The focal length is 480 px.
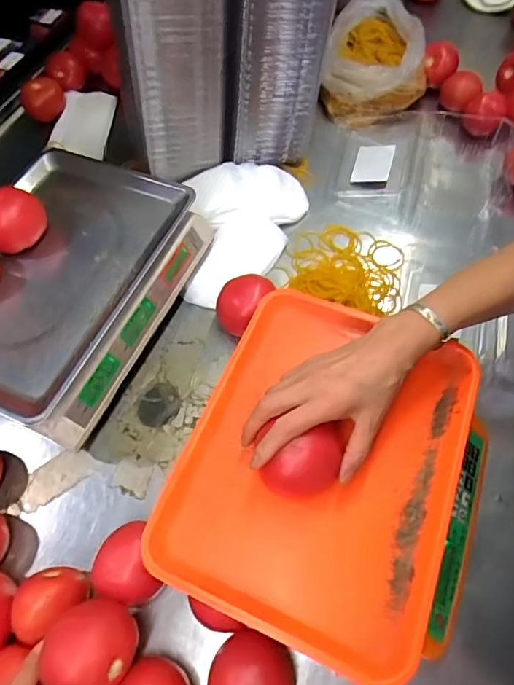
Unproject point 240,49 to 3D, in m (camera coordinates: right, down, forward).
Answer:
(-0.020, -0.369, 0.572)

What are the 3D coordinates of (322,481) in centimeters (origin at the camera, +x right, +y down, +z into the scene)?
(5.3, 11.1, 39.3)

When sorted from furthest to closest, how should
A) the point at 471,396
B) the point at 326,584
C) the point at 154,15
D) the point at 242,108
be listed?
1. the point at 242,108
2. the point at 154,15
3. the point at 471,396
4. the point at 326,584

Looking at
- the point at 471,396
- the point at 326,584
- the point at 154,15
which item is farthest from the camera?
the point at 154,15

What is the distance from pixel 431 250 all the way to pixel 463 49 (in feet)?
1.976

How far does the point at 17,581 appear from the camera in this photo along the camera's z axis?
1.701ft

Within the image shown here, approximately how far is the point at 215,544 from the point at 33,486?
27.0cm

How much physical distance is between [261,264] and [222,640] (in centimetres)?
45.0

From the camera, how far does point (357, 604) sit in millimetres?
393

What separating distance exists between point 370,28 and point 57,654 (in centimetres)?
101.2

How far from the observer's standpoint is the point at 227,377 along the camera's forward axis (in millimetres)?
484

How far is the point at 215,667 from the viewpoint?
1.480 ft

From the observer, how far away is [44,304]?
1.856 feet

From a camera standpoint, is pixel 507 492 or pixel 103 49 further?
pixel 103 49

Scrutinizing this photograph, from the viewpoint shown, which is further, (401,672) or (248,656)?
(248,656)

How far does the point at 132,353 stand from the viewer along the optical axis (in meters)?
0.586

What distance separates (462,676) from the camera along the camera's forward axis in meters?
0.489

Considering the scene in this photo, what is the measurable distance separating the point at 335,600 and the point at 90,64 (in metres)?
0.977

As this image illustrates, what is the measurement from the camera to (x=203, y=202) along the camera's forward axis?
0.691 m

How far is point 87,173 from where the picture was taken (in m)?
0.661

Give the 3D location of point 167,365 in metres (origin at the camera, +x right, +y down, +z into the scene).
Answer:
(-0.116, 0.028, 0.631)

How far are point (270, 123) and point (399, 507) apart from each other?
1.805 feet
